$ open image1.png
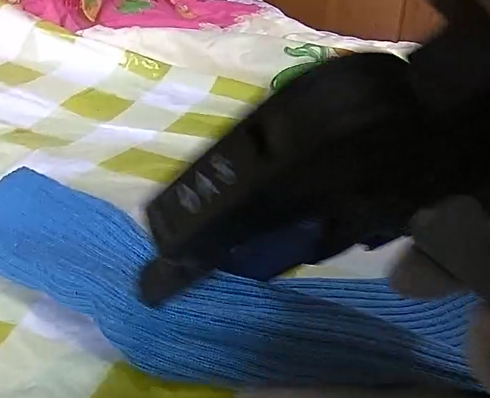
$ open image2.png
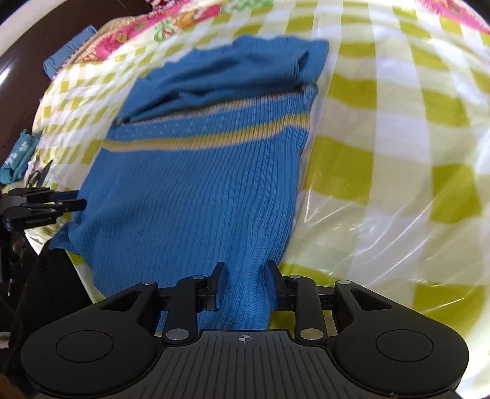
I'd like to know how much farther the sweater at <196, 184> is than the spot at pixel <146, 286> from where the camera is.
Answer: 13.6 cm
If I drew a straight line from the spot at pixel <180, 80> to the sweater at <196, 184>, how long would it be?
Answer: 21.8 cm
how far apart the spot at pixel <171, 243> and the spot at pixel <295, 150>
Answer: 14.1 cm
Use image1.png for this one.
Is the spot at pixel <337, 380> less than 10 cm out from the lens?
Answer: no
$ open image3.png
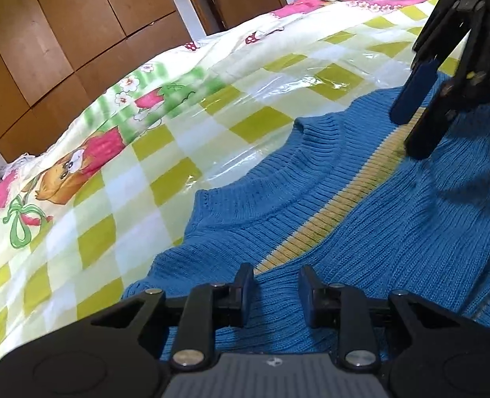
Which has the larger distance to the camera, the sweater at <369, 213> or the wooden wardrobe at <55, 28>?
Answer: the wooden wardrobe
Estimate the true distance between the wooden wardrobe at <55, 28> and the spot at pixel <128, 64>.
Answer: 63.7 cm
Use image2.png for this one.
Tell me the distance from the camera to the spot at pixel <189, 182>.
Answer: 22.4 cm
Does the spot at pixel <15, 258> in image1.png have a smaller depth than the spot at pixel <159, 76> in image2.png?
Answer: yes
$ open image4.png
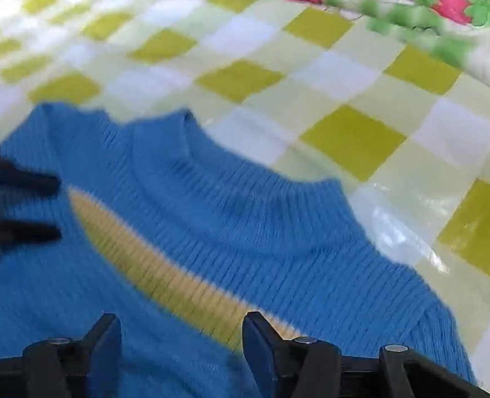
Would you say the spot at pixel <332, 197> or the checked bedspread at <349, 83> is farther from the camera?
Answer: the checked bedspread at <349, 83>
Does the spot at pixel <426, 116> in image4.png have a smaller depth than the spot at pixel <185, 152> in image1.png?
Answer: yes
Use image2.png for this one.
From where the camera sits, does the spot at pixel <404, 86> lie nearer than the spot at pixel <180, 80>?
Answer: yes
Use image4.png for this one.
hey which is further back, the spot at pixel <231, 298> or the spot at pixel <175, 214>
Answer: the spot at pixel <175, 214>
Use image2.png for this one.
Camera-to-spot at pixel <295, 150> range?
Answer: 19.6 cm
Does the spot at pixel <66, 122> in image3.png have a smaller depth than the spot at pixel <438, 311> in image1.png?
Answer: no
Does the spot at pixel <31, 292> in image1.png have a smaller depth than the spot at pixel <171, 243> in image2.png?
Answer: no
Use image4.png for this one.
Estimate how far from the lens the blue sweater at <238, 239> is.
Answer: 22.6 cm
